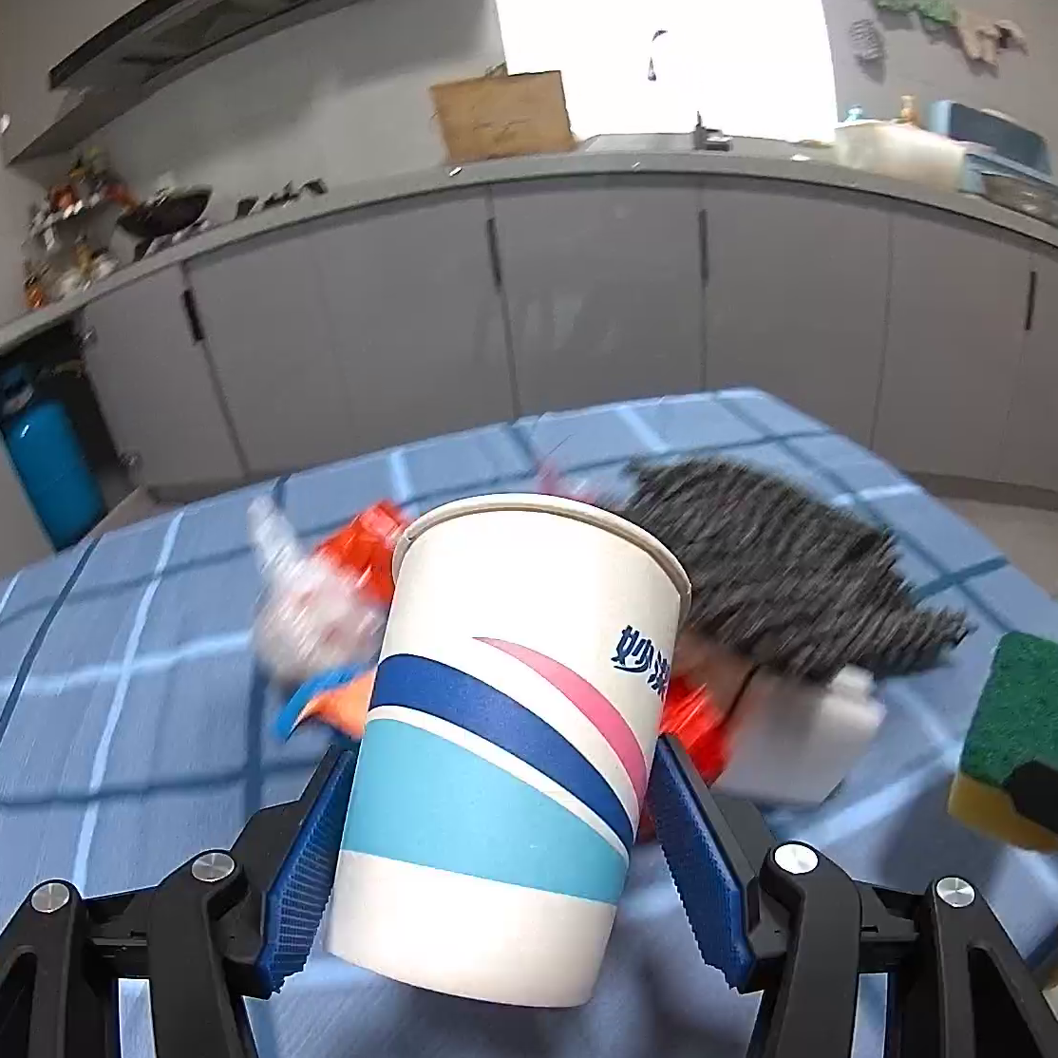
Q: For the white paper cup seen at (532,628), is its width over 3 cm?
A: yes
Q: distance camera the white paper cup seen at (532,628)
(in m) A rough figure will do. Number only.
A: 0.10
